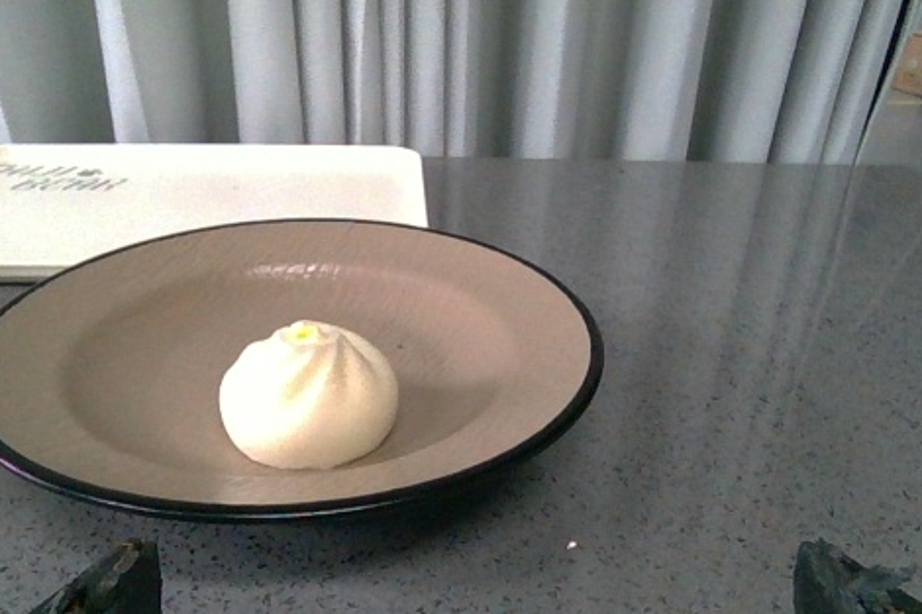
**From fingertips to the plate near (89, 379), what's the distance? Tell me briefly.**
Close to 8.9 in.

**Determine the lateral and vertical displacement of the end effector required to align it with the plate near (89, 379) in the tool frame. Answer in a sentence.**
You'd move 4.8 in to the left and 2.9 in down.

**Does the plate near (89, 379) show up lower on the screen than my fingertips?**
No.

